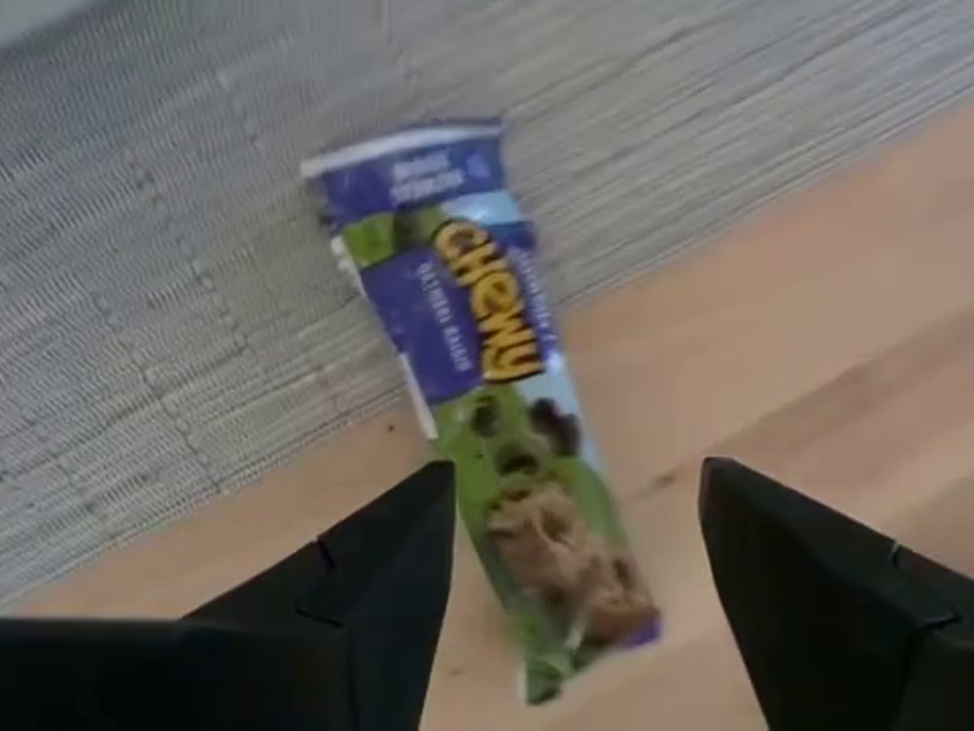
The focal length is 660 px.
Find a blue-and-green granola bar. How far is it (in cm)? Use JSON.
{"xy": [502, 425], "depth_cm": 14.3}
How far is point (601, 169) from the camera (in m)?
0.151
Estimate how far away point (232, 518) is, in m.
0.154
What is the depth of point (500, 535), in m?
0.148
